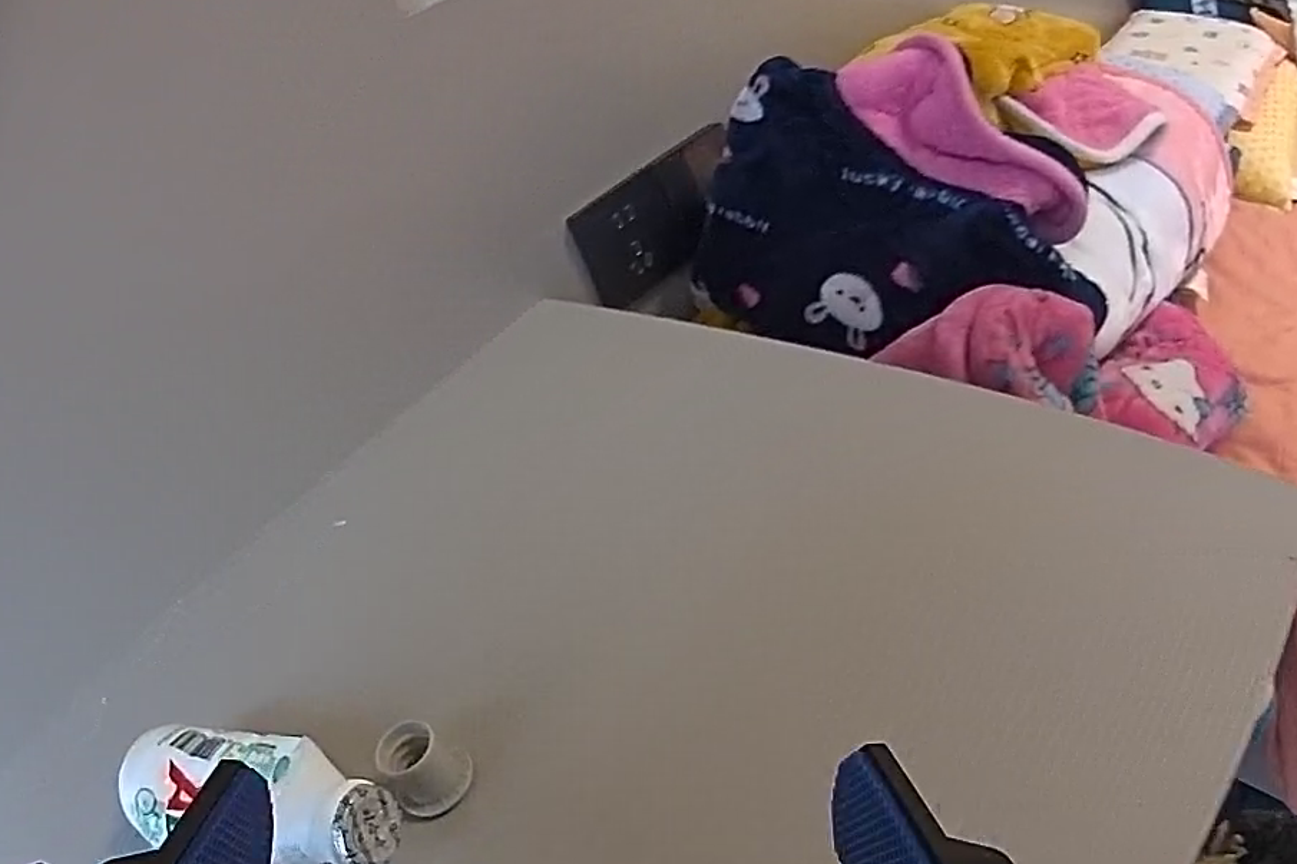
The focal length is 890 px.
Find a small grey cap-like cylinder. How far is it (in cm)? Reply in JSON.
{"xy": [419, 767], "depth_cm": 30.2}
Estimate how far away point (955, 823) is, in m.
0.234
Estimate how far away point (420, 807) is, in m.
0.312
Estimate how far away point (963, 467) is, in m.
0.332
